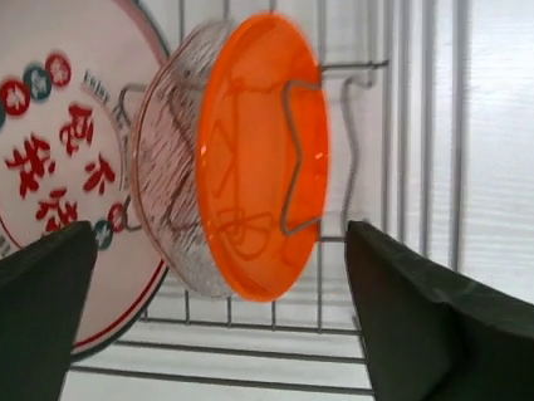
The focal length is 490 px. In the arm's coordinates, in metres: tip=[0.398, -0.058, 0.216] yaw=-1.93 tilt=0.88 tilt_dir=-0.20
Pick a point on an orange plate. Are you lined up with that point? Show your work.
Orange plate: at (246, 155)
Going straight down, the gripper lands at: (255, 207)
Error right in the image ~ -0.003 m
Error up in the image ~ 0.025 m
Image right, in the arm's axes = (cos(yaw), sin(yaw)) = (cos(-1.93), sin(-1.93)) = (-0.352, -0.936)
Image up, in the arm's axes = (-sin(yaw), cos(yaw)) = (0.936, -0.352)
Move = error right * image right + error up * image up = -0.003 * (-0.352, -0.936) + 0.025 * (0.936, -0.352) = (0.024, -0.006) m
Target = tip + move = (0.398, -0.058) + (0.024, -0.006) = (0.422, -0.064) m
Length of the move = sqrt(0.024**2 + (-0.006)**2) = 0.025 m
Lined up (within 0.02 m)? 0.025 >= 0.02, so no
